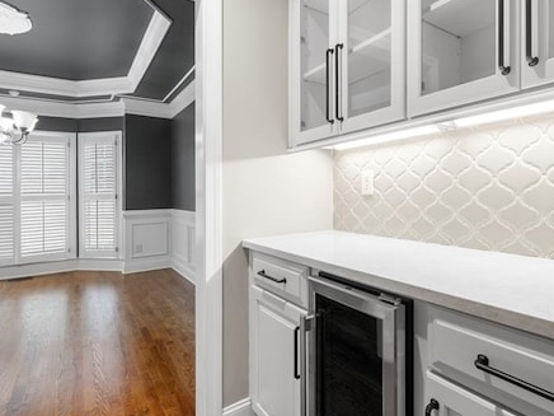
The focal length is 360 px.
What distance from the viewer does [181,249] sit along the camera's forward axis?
5.41 meters

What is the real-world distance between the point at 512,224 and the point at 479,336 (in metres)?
0.64

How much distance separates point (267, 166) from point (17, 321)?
3.17 metres

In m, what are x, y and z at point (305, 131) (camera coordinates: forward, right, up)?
(1.75, 0.15, 0.38)

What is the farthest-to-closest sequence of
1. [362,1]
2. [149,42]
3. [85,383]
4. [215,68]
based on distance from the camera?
[149,42] → [85,383] → [215,68] → [362,1]

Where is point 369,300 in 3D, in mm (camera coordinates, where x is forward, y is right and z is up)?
(1028, 272, -269)

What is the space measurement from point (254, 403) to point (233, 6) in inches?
75.4

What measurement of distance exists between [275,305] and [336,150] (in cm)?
97

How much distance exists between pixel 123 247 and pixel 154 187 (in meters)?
1.01

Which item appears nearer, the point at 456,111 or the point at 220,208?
the point at 456,111

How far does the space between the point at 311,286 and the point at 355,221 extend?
720 millimetres

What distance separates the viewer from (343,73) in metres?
1.50

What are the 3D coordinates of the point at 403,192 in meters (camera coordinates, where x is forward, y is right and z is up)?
(1.63, 0.60, 0.07)

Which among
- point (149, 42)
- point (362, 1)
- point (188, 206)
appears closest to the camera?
point (362, 1)

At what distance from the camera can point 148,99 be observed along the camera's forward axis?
5.55m

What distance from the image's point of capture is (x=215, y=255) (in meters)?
1.71

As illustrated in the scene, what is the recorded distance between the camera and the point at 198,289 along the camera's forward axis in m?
1.78

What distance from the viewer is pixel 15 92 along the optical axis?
200 inches

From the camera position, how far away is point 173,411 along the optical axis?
2.00 metres

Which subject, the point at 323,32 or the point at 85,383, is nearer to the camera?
the point at 323,32

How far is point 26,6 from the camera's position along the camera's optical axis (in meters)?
3.09

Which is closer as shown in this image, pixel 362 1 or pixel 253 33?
pixel 362 1

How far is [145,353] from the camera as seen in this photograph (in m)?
2.73
